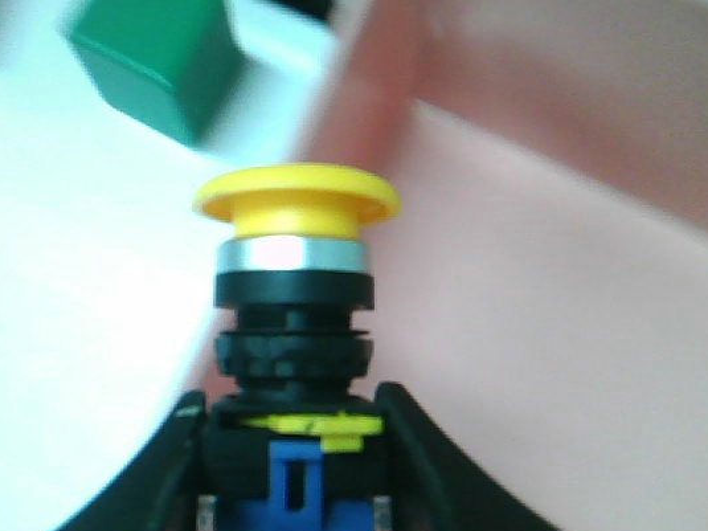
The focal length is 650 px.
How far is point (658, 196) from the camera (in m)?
0.28
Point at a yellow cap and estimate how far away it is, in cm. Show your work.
Position in the image: (299, 199)
Endpoints: (196, 198), (399, 202)
Apparent size = sqrt((399 - 196)^2 + (202 - 198)^2) = 203 px
Real size: about 3.5 cm
Distance from the camera = focal length * real size / apparent size = 650 * 3.5 / 203 = 11.2 cm
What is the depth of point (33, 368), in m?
0.28
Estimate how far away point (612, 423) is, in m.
0.26
